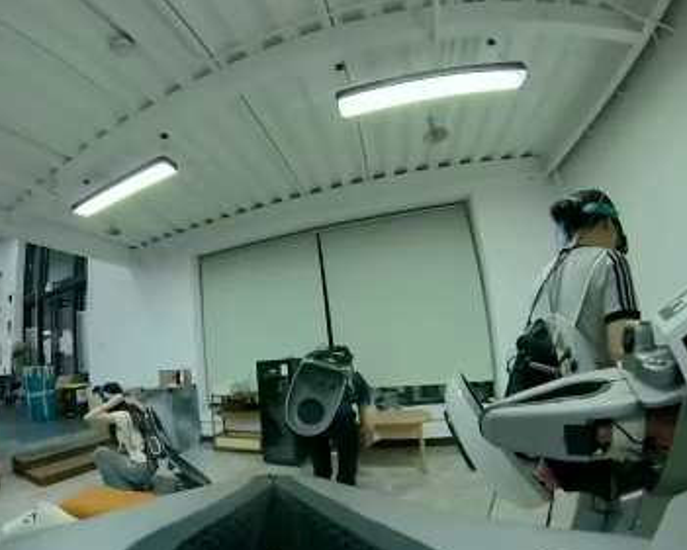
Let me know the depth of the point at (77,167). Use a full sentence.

Along the camera's viewing axis, the point at (77,167) is 1.96 metres out.

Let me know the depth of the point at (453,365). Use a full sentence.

Along the camera's viewing axis, the point at (453,365) is 3.23 metres out.

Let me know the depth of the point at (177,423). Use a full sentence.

Along the camera's viewing axis, the point at (177,423) is 2.79 metres out.

